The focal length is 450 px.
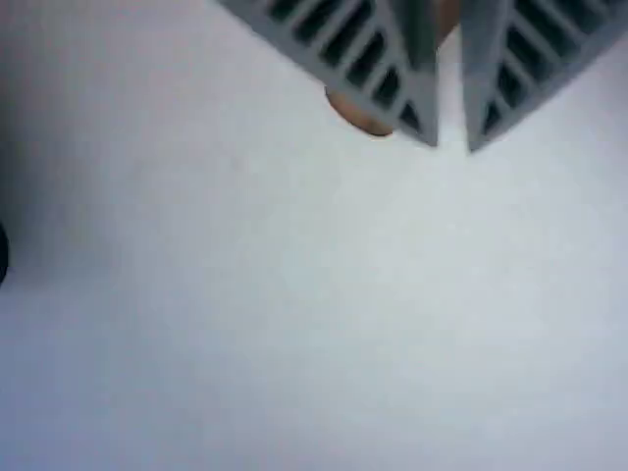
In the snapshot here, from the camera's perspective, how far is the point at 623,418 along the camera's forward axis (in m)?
0.07

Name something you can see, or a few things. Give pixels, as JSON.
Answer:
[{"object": "copper bolt", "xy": [362, 117]}]
